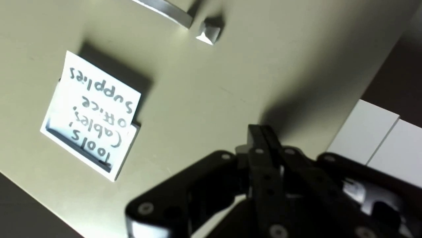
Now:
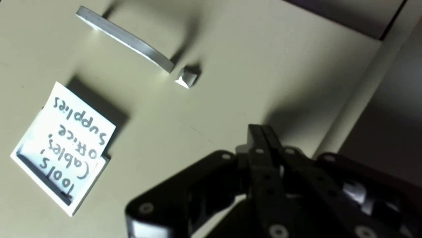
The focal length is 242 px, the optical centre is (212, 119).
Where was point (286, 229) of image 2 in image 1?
on the gripper
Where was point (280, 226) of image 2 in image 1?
on the gripper
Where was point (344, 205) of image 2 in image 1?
on the gripper
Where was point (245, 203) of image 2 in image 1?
on the gripper
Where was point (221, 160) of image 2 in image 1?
on the gripper
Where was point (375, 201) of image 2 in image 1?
on the gripper
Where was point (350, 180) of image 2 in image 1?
on the gripper
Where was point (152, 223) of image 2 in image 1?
on the gripper
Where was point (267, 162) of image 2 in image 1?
on the gripper
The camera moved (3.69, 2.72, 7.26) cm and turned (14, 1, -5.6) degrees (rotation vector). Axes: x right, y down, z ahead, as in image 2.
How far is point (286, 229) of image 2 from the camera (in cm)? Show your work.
Match in image 1: it moves with the camera, so can't triangulate
Depth: about 7.0 cm
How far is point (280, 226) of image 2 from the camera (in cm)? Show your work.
Match in image 1: it moves with the camera, so can't triangulate
Depth: about 7.0 cm
